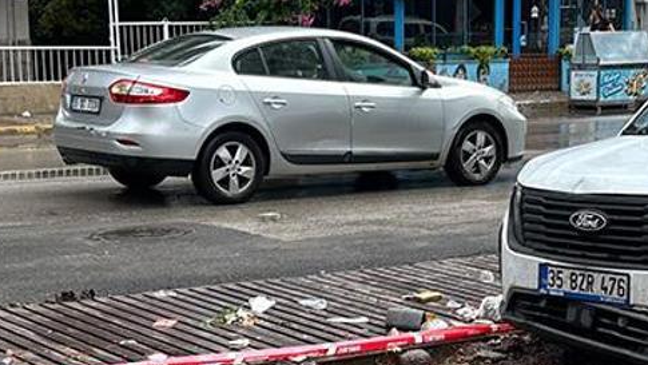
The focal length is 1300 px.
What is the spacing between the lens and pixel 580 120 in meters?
23.4

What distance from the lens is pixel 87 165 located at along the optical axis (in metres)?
13.5

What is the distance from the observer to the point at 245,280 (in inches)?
336

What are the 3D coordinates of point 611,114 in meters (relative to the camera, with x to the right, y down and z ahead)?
(5.55, -1.32, 25.01)

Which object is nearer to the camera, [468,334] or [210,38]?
[468,334]

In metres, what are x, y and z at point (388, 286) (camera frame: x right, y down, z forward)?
(0.39, 0.64, 7.92)

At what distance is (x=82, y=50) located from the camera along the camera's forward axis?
2253cm

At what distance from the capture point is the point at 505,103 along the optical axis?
45.1ft

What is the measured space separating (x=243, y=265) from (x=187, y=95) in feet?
9.60

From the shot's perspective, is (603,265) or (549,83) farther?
(549,83)

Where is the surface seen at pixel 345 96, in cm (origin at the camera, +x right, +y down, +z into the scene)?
(21, -82, 1246)

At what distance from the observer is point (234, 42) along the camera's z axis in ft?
39.9

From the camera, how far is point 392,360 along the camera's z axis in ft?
21.2

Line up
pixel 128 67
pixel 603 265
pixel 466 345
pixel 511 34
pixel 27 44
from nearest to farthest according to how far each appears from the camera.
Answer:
pixel 603 265 < pixel 466 345 < pixel 128 67 < pixel 27 44 < pixel 511 34

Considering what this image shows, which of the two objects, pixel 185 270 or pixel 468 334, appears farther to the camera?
pixel 185 270

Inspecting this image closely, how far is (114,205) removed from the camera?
1197 centimetres

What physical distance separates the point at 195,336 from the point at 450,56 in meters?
20.0

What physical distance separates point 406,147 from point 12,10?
1536 centimetres

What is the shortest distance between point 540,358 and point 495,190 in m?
6.86

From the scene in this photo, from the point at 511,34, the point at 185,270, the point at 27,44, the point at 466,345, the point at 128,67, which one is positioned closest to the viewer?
the point at 466,345

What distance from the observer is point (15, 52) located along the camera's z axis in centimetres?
2203

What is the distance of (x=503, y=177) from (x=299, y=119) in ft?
9.85

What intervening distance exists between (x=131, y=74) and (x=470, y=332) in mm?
5947
